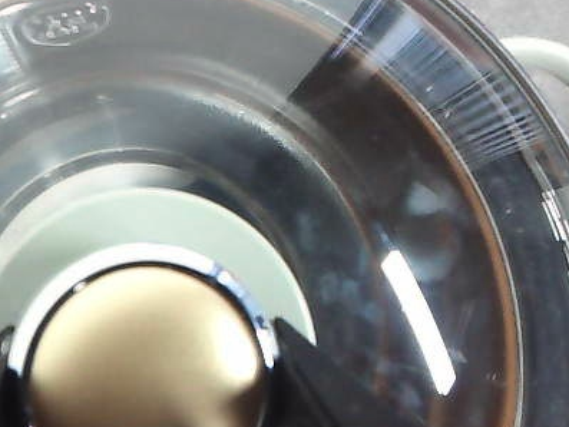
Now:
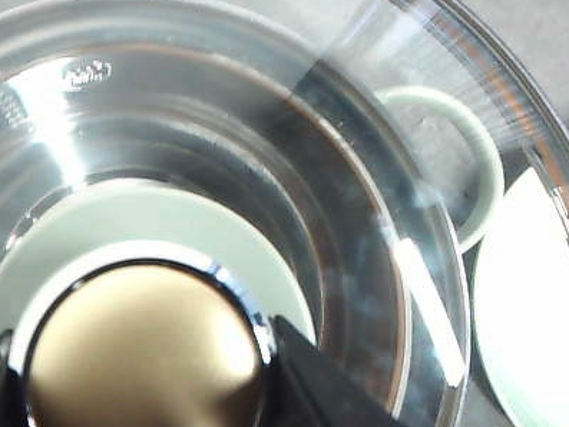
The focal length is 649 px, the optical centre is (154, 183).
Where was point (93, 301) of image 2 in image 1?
moved
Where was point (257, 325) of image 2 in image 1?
moved
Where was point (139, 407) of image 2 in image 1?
moved
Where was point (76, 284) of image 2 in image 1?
moved
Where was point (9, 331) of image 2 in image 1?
on the gripper
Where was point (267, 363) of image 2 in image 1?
moved
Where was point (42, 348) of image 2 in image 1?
moved
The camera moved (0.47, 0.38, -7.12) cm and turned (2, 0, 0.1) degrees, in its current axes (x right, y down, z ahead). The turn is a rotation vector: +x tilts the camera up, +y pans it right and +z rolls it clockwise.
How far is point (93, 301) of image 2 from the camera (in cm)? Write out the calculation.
In image 1: it moved, so can't triangulate
Depth by eye ≈ 10.4 cm
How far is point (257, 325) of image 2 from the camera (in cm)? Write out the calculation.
In image 1: it moved, so can't triangulate
Depth by eye ≈ 10.4 cm
